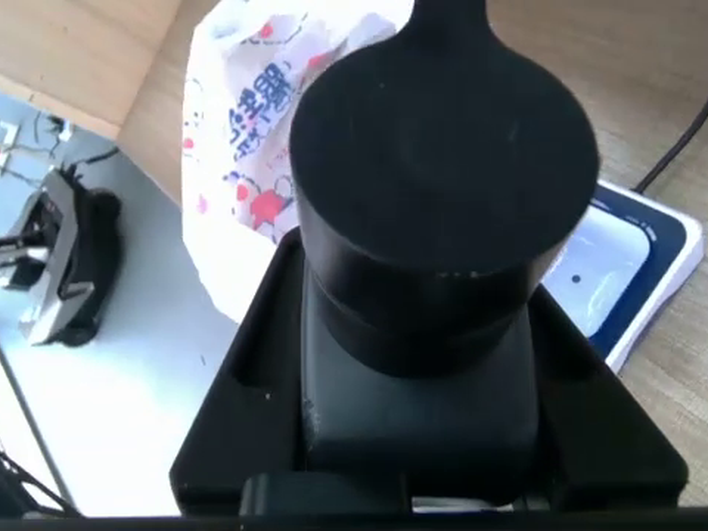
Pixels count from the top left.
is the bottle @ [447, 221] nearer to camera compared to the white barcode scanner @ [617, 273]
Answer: yep
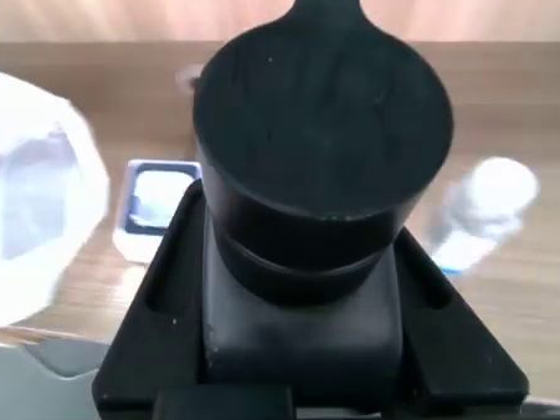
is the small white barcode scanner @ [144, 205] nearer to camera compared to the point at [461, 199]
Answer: nope
